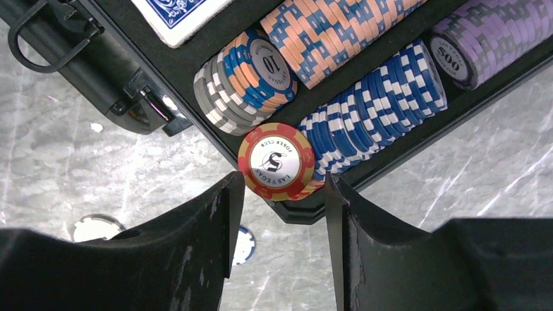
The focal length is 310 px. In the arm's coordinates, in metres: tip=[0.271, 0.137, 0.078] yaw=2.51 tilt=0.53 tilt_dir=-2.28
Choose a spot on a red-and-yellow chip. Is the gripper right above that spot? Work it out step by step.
Red-and-yellow chip: pixel (277, 161)
Where the gripper would land: (284, 174)
Gap right in the picture ≈ -0.003 m
Gap up in the picture ≈ 0.005 m
Picture right, in the arm's axes = (cos(yaw), sin(yaw)) = (cos(2.51), sin(2.51)) = (-0.807, 0.590)
Picture up, in the arm's axes = (-sin(yaw), cos(yaw)) = (-0.590, -0.807)
Move = gap right × picture right + gap up × picture up = -0.003 × (-0.807, 0.590) + 0.005 × (-0.590, -0.807) = (-0.001, -0.006) m
New position = tip + move = (0.271, 0.137) + (-0.001, -0.006) = (0.270, 0.131) m
Length of the move = √((-0.001)² + (-0.006)²) = 0.006 m
Lined up (within 0.02 m)? 0.006 < 0.02, so yes
